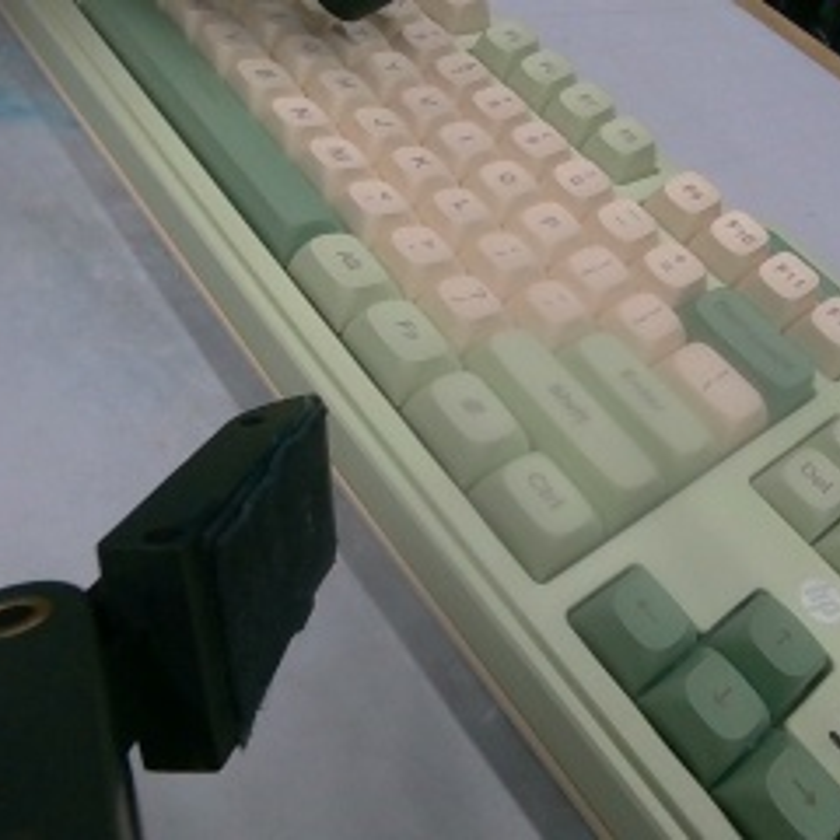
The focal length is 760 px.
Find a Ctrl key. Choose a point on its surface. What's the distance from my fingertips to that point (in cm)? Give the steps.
Where the fingertips would meet: at (597, 464), depth ≈ 11.2 cm
Ctrl key: at (530, 502), depth ≈ 14.4 cm
Ahead = object depth - fingertip depth = 14.4 - 11.2 = 3.2 cm
Right of the fingertips ≈ -1.0 cm
Down from the fingertips ≈ 0.9 cm
Straight-line distance = √(ahead² + right² + down²) = √(3.2² + (-1.0)² + 0.9²) = 3.5 cm
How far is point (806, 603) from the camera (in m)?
0.15
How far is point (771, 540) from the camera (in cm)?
16.1
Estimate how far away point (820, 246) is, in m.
0.30
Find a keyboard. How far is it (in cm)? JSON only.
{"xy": [603, 376], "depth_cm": 17.0}
